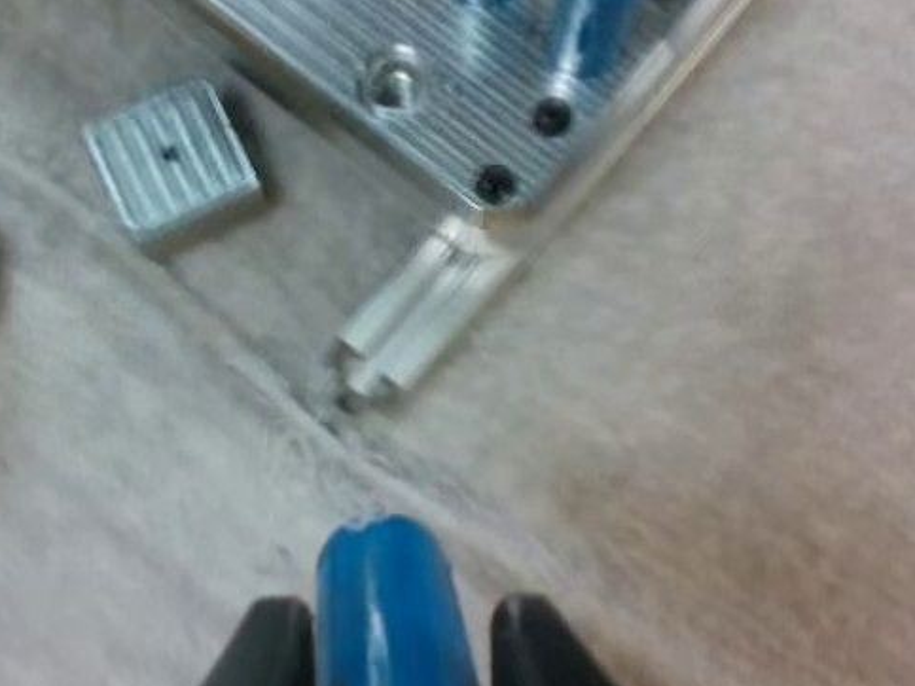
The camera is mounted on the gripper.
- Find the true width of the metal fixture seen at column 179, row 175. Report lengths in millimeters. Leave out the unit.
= 39
